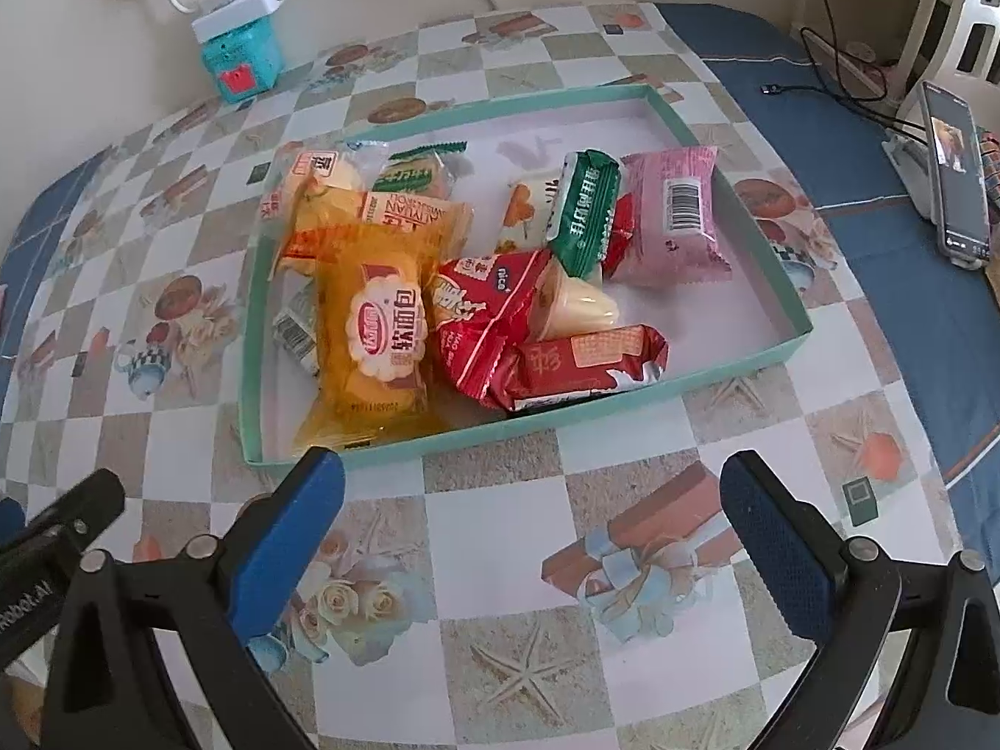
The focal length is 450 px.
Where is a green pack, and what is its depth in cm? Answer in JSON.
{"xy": [591, 176], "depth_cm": 17.4}
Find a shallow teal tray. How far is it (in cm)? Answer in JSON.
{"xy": [734, 219], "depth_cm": 25.3}
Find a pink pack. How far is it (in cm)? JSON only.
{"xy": [673, 246], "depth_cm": 22.0}
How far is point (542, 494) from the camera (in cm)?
19.8
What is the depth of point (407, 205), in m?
0.225
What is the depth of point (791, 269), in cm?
25.5
